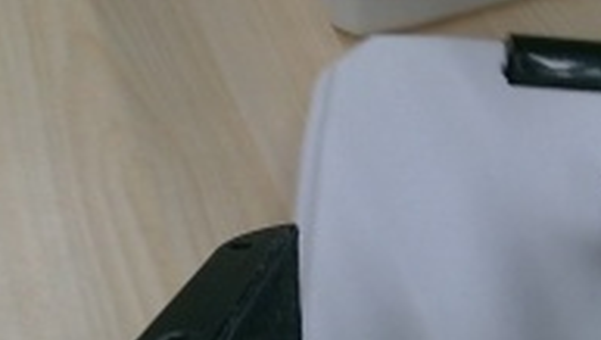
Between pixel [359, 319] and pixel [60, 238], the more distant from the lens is pixel [60, 238].
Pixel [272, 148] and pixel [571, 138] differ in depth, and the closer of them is pixel [571, 138].
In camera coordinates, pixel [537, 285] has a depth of 0.163 m.
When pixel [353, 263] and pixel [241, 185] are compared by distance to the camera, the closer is pixel [353, 263].
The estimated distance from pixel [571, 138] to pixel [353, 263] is 0.071 m.
